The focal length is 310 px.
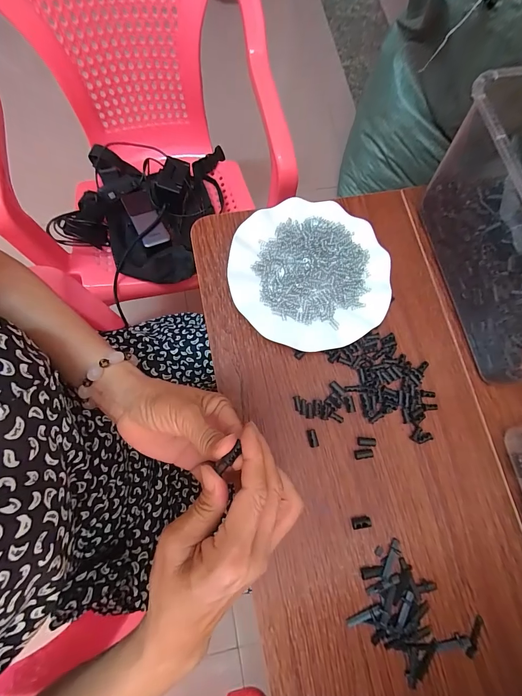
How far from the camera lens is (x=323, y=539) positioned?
1.053ft

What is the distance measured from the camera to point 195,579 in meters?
0.189

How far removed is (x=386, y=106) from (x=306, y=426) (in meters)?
0.915

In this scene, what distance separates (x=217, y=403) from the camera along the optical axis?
27.7cm

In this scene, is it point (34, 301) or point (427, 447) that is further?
point (427, 447)

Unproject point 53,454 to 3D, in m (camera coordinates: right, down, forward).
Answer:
(-0.142, 0.073, 0.214)

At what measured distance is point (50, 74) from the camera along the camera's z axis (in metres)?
0.509

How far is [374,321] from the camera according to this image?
1.153 ft

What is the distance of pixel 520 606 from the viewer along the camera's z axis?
311 mm

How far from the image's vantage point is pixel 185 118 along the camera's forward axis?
0.637 metres

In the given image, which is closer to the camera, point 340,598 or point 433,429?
point 340,598

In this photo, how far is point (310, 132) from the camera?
1.340 m

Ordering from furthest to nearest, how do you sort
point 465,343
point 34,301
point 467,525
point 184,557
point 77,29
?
point 77,29 → point 465,343 → point 467,525 → point 34,301 → point 184,557

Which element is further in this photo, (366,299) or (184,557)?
(366,299)

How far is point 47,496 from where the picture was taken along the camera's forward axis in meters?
0.200

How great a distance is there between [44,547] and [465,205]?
0.525m

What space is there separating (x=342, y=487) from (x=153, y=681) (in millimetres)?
217

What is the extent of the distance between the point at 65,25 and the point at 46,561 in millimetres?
721

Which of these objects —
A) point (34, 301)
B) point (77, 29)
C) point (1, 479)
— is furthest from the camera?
point (77, 29)

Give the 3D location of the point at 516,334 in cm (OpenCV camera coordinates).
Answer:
(29.9, -1.5, 36.5)

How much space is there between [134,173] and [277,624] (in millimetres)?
779

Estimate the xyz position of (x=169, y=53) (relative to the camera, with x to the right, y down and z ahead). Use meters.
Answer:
(-0.160, -0.513, 0.544)

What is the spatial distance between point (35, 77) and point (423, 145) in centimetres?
83.8
